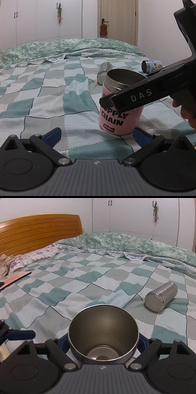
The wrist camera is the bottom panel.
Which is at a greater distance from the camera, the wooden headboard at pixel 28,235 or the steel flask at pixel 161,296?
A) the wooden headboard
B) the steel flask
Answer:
A) the wooden headboard
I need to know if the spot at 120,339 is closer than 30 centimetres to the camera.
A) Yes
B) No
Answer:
A) Yes
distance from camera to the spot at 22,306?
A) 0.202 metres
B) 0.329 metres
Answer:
B) 0.329 metres
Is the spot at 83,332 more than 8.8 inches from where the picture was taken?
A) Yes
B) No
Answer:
B) No
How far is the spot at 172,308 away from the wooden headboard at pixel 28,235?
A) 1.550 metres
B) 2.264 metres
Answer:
A) 1.550 metres
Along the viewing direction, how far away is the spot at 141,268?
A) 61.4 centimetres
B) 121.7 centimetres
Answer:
A) 61.4 centimetres
